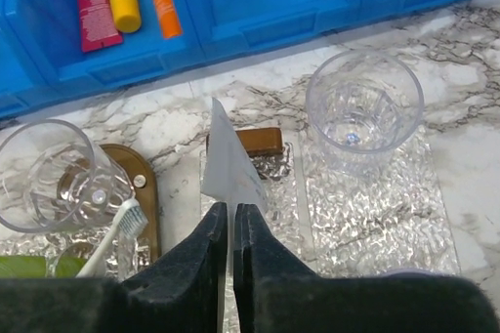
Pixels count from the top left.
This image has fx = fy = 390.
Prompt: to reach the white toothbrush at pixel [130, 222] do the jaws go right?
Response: No.

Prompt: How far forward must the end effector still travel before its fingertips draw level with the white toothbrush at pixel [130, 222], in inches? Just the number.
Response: 1.2

